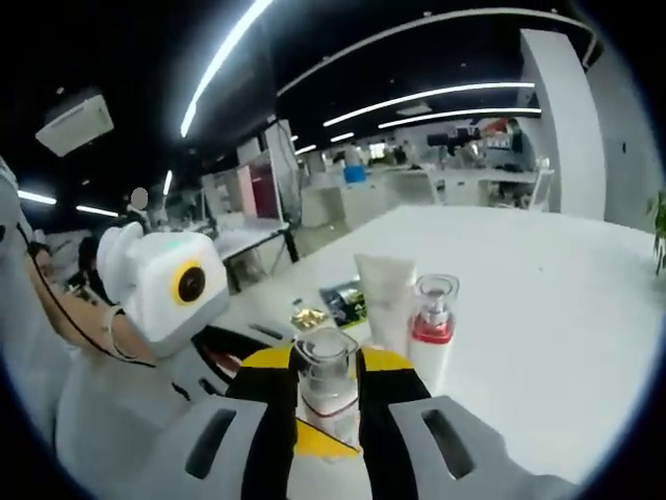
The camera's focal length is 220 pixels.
Pixel 356,180 sits 310 cm from the camera.
Pixel 178,334 has a depth from the camera of 10 cm.
Of pixel 484,192 and pixel 480,219, the one nearer the lens is pixel 480,219.
From pixel 211,282 to pixel 178,334 it is 4 cm.
The depth at pixel 211,282 is 13 cm.
